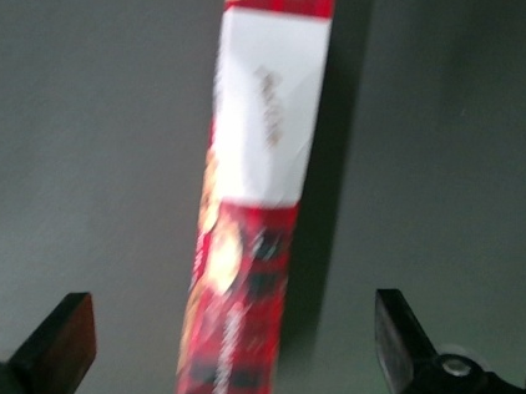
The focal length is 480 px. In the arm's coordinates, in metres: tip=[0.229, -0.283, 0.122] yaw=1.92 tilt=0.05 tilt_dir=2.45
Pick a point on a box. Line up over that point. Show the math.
Box: pixel (259, 243)
Spot straight below the gripper: (233, 233)
Gap right in the image ≈ 0.012 m
Gap up in the image ≈ -0.005 m
Image right, in the arm's axes = (cos(yaw), sin(yaw)) = (cos(1.92), sin(1.92)) = (-0.342, 0.940)
Image up, in the arm's axes = (-sin(yaw), cos(yaw)) = (-0.940, -0.342)
Move = gap right * image right + gap up * image up = 0.012 * (-0.342, 0.940) + (-0.005) * (-0.940, -0.342) = (0.001, 0.013) m
New position = tip + move = (0.229, -0.283) + (0.001, 0.013) = (0.230, -0.270) m
Length of the move = sqrt(0.001^2 + 0.013^2) = 0.013 m
Lined up already (within 0.02 m)? 0.013 < 0.02, so yes
